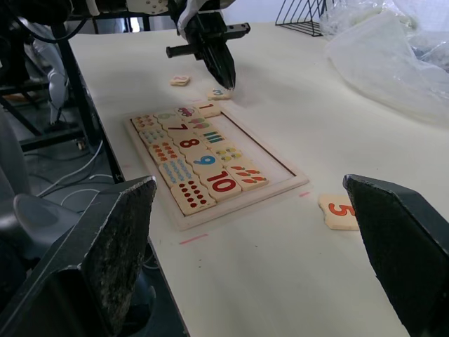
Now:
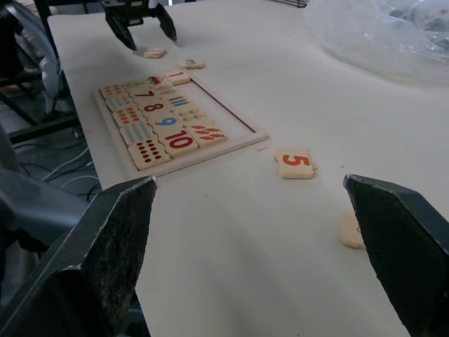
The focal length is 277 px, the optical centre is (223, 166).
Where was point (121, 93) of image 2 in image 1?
[154, 124]
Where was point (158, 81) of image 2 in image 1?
[190, 113]
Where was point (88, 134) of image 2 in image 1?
[125, 169]
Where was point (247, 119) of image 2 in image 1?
[284, 159]
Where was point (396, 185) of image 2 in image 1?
on the gripper
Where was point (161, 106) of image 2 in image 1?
[197, 142]
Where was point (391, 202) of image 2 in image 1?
on the gripper
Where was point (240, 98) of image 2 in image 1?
[274, 136]
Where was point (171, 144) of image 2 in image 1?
[214, 187]
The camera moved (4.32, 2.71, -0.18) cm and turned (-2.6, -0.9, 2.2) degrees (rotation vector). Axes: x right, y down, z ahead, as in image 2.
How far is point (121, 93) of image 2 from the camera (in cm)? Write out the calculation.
In image 1: (154, 124)
Lens distortion: small
With the camera's turn undone = (154, 124) rotated by (2.6, 0.9, -2.2) degrees = (156, 114)
Parallax in x = 156 - 121 = 35 px
Pixels from centre = 156 - 223 = -67 px
Depth = (focal length * move right - pixels from centre * move ahead) / parallax = (277 * 4.32 - (-67) * (-0.18)) / 35 = (1196.64 - 12.06) / 35 = 1184.58 / 35 = 33.8 cm
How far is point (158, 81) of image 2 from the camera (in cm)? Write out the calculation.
In image 1: (190, 113)
Lens distortion: small
With the camera's turn undone = (190, 113) rotated by (2.6, 0.9, -2.2) degrees = (192, 101)
Parallax in x = 192 - 158 = 34 px
Pixels from centre = 192 - 223 = -31 px
Depth = (focal length * move right - pixels from centre * move ahead) / parallax = (277 * 4.32 - (-31) * (-0.18)) / 34 = (1196.64 - 5.58) / 34 = 1191.06 / 34 = 35.0 cm
